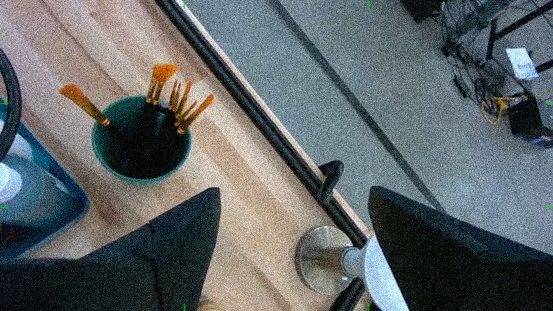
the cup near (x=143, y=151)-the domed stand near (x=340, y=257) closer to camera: The cup
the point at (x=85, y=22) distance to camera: 39.3 cm
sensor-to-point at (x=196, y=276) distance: 8.2 cm
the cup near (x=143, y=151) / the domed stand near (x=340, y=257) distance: 28.0 cm
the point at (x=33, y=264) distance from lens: 3.5 cm
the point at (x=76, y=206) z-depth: 28.4 cm
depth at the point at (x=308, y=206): 45.2 cm
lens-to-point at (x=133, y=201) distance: 35.4 cm
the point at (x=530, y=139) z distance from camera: 239.2 cm
